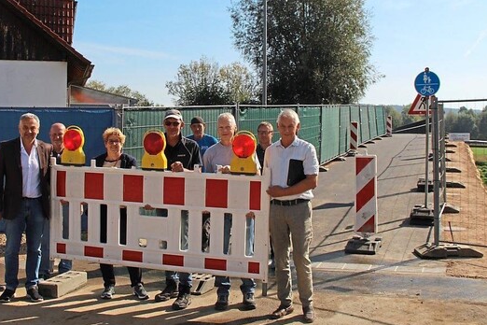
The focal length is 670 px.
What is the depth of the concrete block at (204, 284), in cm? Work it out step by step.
Opposite edges: (192, 285), (214, 285)
Real size ~ 24.6 cm
Size in the image = 214 - 192 = 22 px
Distance = focal length * real size / size in the image = 670 * 24.6 / 22 = 749.2 cm
